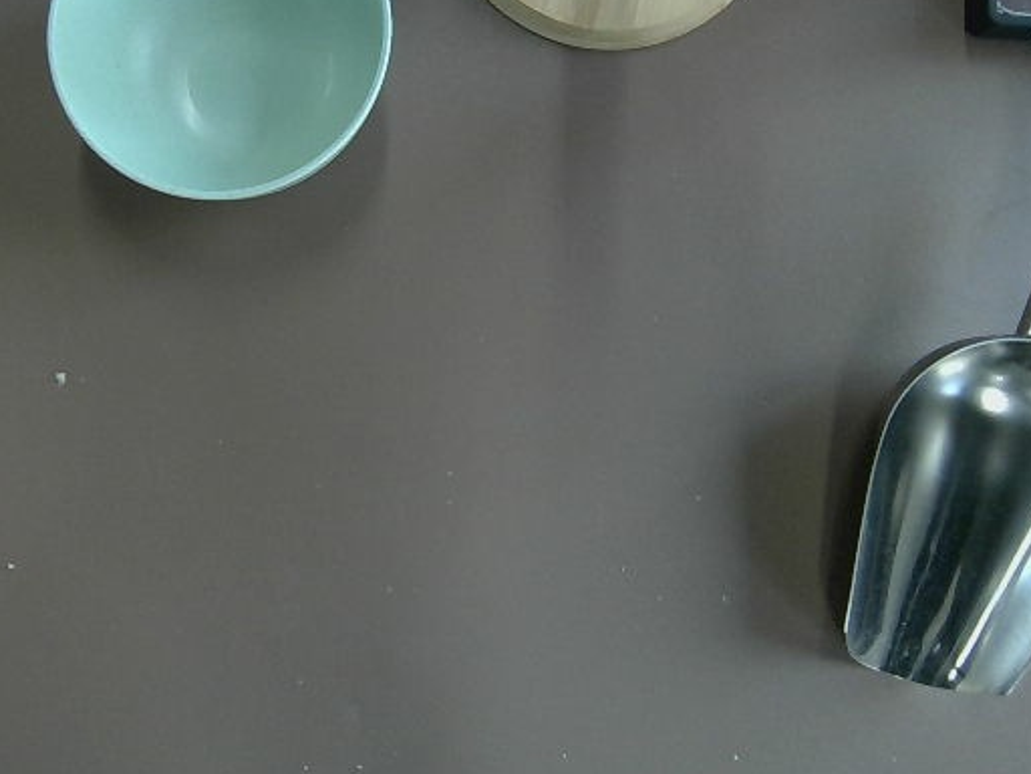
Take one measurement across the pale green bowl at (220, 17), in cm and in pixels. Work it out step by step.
Physical size ≈ 13.3 cm
Edge pixels: (49, 32), (389, 32)
Size in the image = 389 − 49 = 340 px
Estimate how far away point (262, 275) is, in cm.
41.1
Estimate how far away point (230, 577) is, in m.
0.40
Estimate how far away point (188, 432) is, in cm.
40.4
